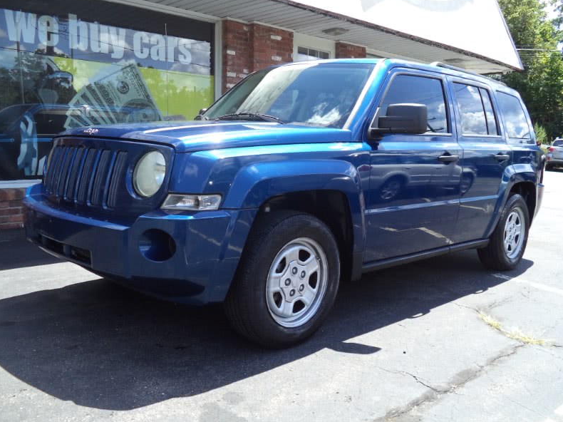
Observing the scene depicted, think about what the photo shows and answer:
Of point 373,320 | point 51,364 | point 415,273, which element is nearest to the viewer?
point 51,364

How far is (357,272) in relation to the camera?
3786 mm

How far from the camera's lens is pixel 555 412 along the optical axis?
113 inches

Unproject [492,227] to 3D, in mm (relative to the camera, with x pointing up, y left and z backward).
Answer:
(-164, -2079, -5285)

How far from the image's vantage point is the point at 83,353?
326 cm

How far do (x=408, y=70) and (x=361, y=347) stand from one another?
2.21 m

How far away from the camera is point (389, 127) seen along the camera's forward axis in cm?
375

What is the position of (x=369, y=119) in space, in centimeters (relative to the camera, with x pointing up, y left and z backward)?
(65, -63, -383)

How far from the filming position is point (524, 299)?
15.8 feet

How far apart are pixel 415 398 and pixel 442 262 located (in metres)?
3.42

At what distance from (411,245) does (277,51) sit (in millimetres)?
6428

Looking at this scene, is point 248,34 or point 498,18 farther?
point 498,18

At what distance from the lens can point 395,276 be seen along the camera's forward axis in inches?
213

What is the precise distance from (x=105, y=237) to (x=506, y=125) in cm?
424

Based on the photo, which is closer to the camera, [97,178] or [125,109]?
[97,178]

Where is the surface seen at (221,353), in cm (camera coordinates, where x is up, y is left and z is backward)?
(-89, 37, -337)

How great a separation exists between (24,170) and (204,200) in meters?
5.34

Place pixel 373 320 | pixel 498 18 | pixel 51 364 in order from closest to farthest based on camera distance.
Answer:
1. pixel 51 364
2. pixel 373 320
3. pixel 498 18

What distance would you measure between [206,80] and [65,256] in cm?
645

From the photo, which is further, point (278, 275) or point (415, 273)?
point (415, 273)

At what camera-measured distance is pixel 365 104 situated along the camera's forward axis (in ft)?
12.7

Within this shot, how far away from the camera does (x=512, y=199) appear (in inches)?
217

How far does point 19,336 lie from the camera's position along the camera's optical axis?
3.48 meters
